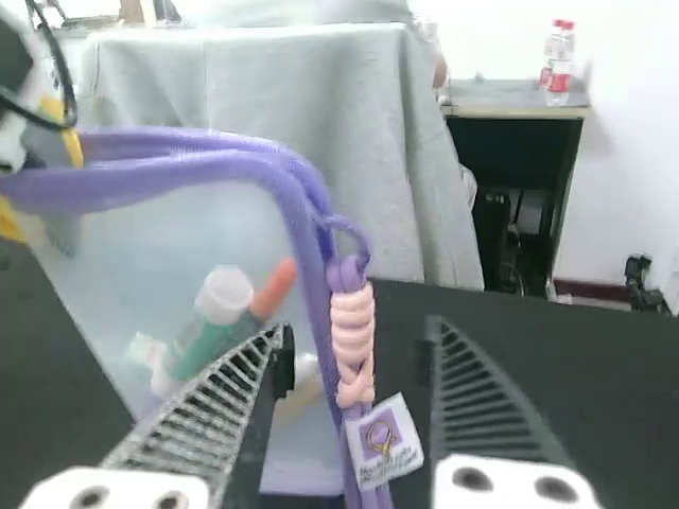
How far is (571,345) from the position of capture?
0.364 m

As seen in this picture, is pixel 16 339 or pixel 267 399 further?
pixel 16 339

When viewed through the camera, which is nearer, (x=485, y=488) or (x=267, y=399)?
(x=485, y=488)

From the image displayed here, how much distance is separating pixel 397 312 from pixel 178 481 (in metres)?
0.357

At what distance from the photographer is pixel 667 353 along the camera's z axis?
1.138 feet

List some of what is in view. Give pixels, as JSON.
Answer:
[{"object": "dark desk", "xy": [519, 139]}]

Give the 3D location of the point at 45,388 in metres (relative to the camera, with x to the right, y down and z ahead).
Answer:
(-0.222, 0.109, 0.372)

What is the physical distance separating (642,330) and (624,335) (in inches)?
0.64

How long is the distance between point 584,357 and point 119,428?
331 millimetres

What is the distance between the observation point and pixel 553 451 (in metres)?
0.083

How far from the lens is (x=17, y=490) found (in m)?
0.290

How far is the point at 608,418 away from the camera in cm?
30.2

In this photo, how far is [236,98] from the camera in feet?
1.905

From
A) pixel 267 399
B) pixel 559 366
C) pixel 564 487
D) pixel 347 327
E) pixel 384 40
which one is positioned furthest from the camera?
pixel 384 40

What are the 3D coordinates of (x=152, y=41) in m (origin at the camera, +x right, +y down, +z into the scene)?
(-0.223, -0.253, 0.596)

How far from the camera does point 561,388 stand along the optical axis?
32.7 centimetres

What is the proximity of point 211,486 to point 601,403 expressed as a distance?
30.8 cm

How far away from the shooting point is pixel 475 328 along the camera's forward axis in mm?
393
